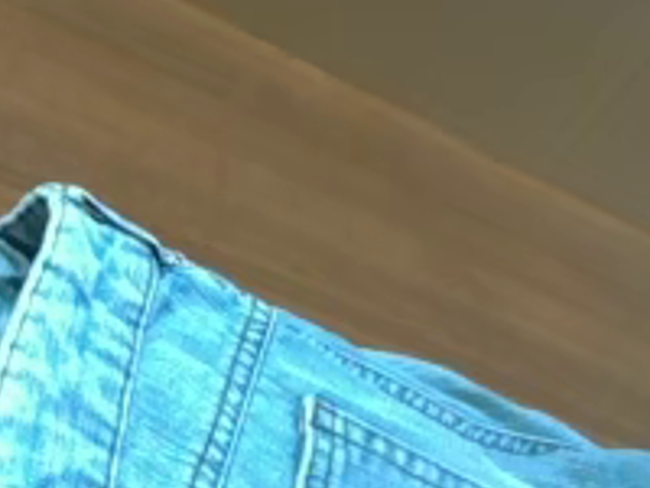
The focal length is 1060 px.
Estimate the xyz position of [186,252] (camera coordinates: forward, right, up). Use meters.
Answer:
(0.425, -0.056, -0.003)

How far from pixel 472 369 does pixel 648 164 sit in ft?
0.844

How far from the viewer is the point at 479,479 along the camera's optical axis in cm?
41.8

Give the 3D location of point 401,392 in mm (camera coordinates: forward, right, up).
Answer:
(431, 29, -57)

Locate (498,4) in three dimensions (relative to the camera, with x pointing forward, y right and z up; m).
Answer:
(0.602, 0.099, 0.137)

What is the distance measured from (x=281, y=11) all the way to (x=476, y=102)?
131mm

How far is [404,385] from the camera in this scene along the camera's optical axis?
436 mm

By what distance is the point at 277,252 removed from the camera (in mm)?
461

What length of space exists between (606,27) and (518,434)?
26.9cm

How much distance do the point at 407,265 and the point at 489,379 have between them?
69 millimetres

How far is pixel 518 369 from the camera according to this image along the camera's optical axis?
0.495 metres

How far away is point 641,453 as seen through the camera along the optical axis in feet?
1.603

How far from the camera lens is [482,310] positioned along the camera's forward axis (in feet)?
1.690

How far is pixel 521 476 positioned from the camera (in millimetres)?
436

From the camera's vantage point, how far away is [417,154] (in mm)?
612

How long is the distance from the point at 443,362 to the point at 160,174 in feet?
0.480

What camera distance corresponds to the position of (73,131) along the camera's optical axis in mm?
445
